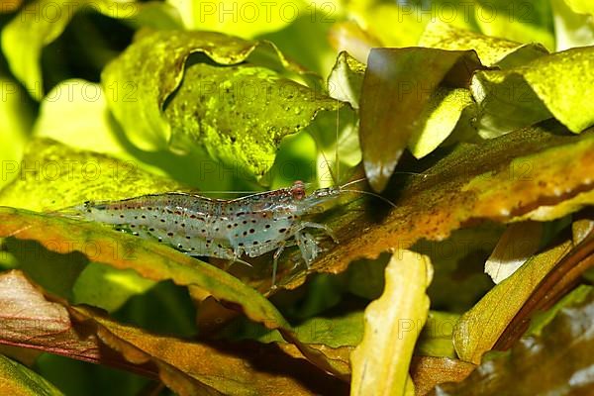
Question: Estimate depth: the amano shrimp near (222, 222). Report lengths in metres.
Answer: 0.238 metres or so.

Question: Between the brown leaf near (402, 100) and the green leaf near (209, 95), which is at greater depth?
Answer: The farther one is the green leaf.

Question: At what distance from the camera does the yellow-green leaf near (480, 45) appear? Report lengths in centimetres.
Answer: 21.3 centimetres or so.

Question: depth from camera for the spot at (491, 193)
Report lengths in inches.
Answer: That's 6.8 inches.

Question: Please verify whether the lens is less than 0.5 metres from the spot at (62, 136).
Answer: Yes.

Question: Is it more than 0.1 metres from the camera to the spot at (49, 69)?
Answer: Yes.

